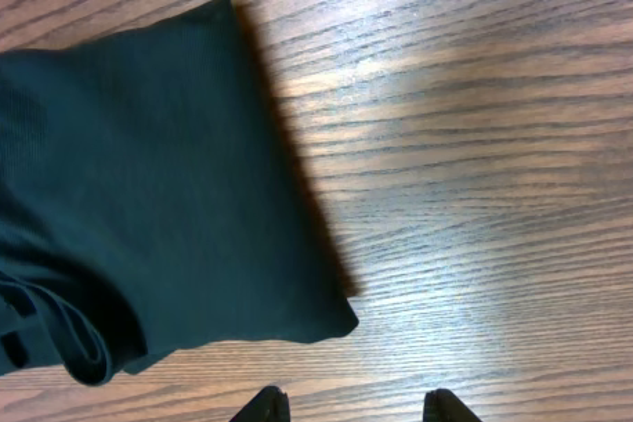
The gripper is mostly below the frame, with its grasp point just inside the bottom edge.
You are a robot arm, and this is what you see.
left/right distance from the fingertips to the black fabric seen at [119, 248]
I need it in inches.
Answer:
4.3 to the left
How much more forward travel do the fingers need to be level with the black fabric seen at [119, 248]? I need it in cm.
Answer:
11.7
